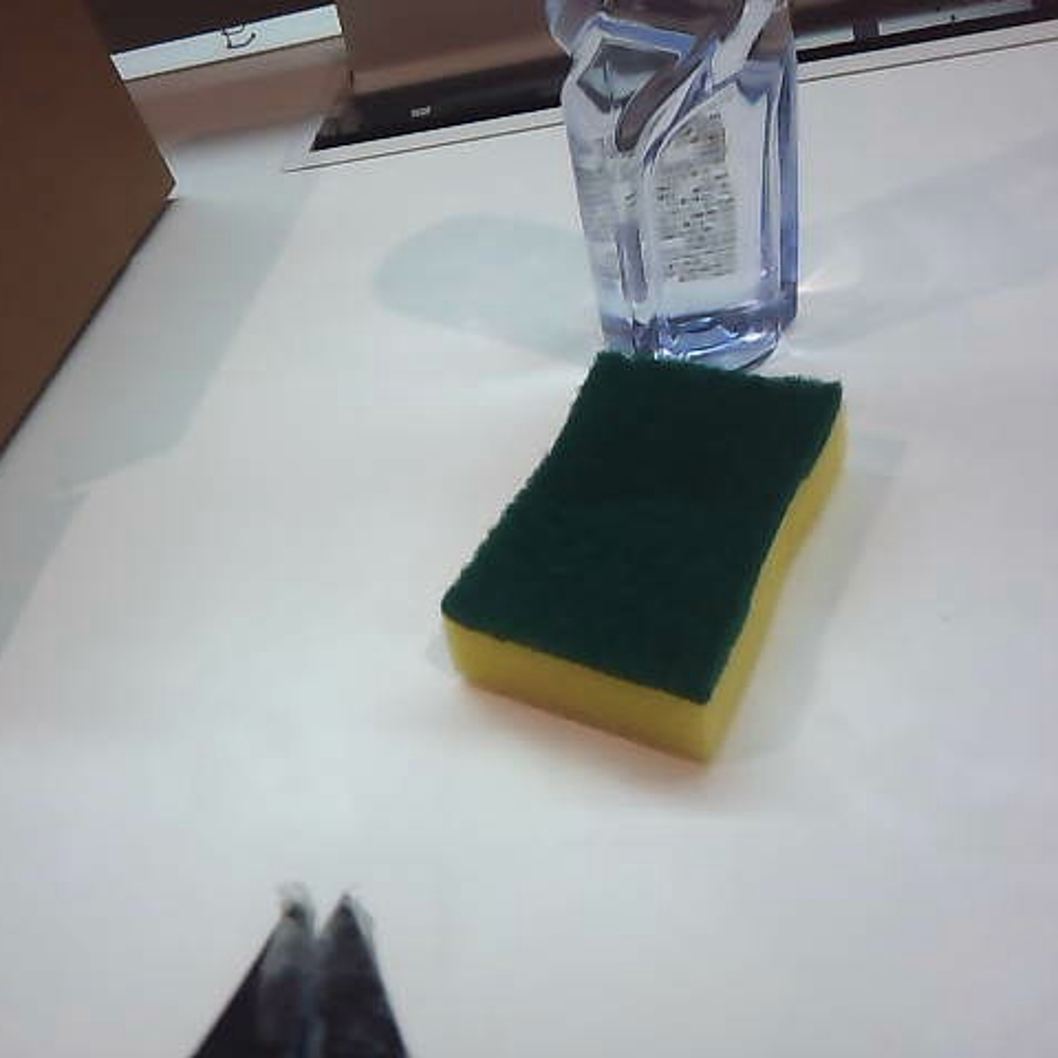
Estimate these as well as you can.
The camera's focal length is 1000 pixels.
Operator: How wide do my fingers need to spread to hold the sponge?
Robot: ~2.8 inches
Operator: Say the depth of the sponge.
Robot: ~9.7 inches
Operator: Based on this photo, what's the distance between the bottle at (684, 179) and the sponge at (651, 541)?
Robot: ~3.9 inches
